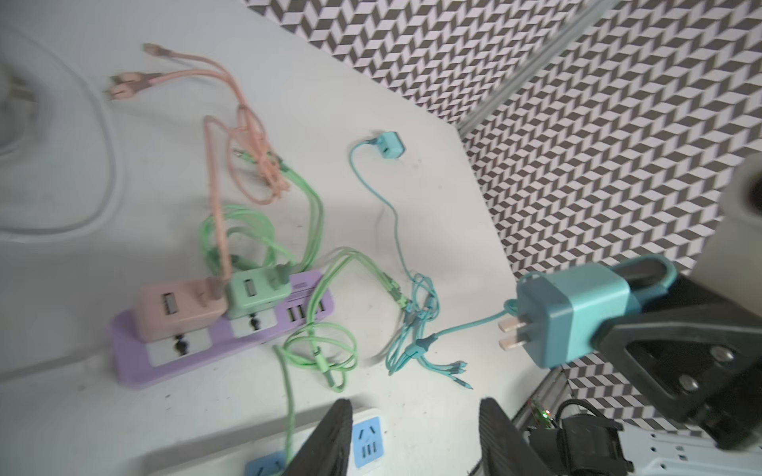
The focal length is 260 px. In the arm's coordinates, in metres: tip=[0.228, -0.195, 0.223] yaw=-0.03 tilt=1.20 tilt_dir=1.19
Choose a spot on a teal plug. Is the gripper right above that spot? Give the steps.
Teal plug: pixel (572, 317)
Where the gripper would land: (249, 439)
Gap right in the image ≈ 0.059 m
Gap up in the image ≈ 0.037 m
Image right, in the arm's axes = (cos(yaw), sin(yaw)) = (cos(-0.03), sin(-0.03)) = (1.000, -0.030)
Image up, in the arm's axes = (-sin(yaw), cos(yaw)) = (0.030, 1.000)
Move = gap right · image right + gap up · image up = 0.059 · (1.000, -0.030) + 0.037 · (0.030, 1.000) = (0.060, 0.035) m
Goal = tip + move = (0.228, -0.195) + (0.060, 0.035) = (0.288, -0.160) m
Distance to move = √(0.060² + 0.035²) = 0.069 m
Lined up (within 0.02 m)? 0.069 ≥ 0.02, so no
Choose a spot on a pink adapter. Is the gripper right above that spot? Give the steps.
Pink adapter: pixel (177, 308)
Where the gripper would land: (249, 439)
Gap right in the image ≈ -0.077 m
Gap up in the image ≈ 0.060 m
Image right, in the arm's axes = (cos(yaw), sin(yaw)) = (cos(-0.03), sin(-0.03)) = (1.000, -0.030)
Image up, in the arm's axes = (-sin(yaw), cos(yaw)) = (0.030, 1.000)
Move = gap right · image right + gap up · image up = -0.077 · (1.000, -0.030) + 0.060 · (0.030, 1.000) = (-0.075, 0.062) m
Goal = tip + move = (0.228, -0.195) + (-0.075, 0.062) = (0.153, -0.133) m
Distance to move = √((-0.075)² + 0.062²) = 0.097 m
Lined up (within 0.02 m)? 0.097 ≥ 0.02, so no
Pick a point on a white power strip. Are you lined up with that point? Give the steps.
White power strip: pixel (369, 440)
Where the gripper would land: (249, 439)
Gap right in the image ≈ 0.111 m
Gap up in the image ≈ 0.001 m
Image right, in the arm's axes = (cos(yaw), sin(yaw)) = (cos(-0.03), sin(-0.03)) = (1.000, -0.030)
Image up, in the arm's axes = (-sin(yaw), cos(yaw)) = (0.030, 1.000)
Move = gap right · image right + gap up · image up = 0.111 · (1.000, -0.030) + 0.001 · (0.030, 1.000) = (0.111, -0.002) m
Goal = tip + move = (0.228, -0.195) + (0.111, -0.002) = (0.339, -0.197) m
Distance to move = √(0.111² + (-0.002)²) = 0.111 m
Lined up (within 0.02 m)? 0.111 ≥ 0.02, so no
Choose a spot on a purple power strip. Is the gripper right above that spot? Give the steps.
Purple power strip: pixel (136, 354)
Where the gripper would land: (249, 439)
Gap right in the image ≈ -0.086 m
Gap up in the image ≈ 0.042 m
Image right, in the arm's axes = (cos(yaw), sin(yaw)) = (cos(-0.03), sin(-0.03)) = (1.000, -0.030)
Image up, in the arm's axes = (-sin(yaw), cos(yaw)) = (0.030, 1.000)
Move = gap right · image right + gap up · image up = -0.086 · (1.000, -0.030) + 0.042 · (0.030, 1.000) = (-0.085, 0.045) m
Goal = tip + move = (0.228, -0.195) + (-0.085, 0.045) = (0.143, -0.150) m
Distance to move = √((-0.085)² + 0.045²) = 0.096 m
Lined up (within 0.02 m)? 0.096 ≥ 0.02, so no
